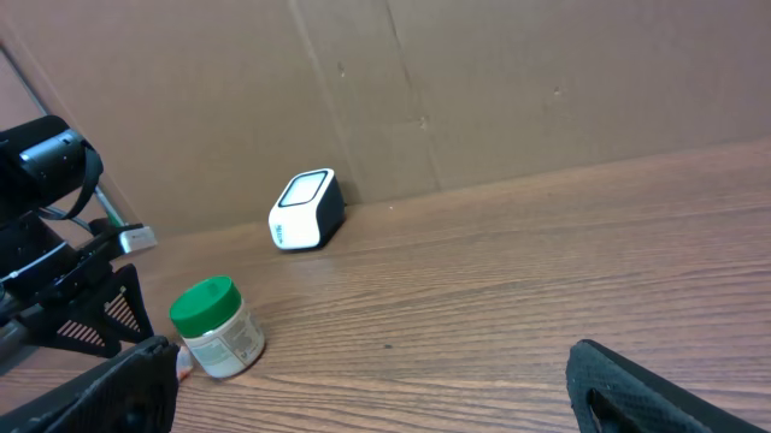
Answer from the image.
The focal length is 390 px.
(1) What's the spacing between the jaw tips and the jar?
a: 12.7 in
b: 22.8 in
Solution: a: 12.7 in
